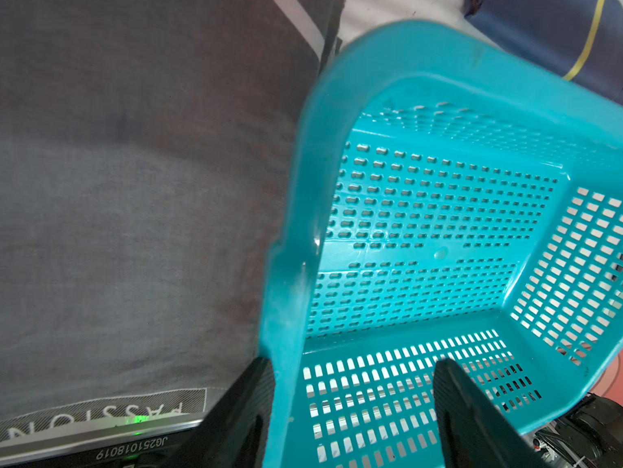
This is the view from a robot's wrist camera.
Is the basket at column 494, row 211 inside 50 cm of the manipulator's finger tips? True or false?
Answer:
true
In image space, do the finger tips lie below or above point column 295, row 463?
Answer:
above
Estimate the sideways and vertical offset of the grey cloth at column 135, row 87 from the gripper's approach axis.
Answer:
3.4 in left; 3.2 in up
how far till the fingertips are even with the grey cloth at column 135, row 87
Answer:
roughly 2.3 in
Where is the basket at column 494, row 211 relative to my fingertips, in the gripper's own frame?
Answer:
5.4 in right; 1.0 in down; 7.0 in forward
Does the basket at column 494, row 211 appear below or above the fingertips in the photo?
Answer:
above
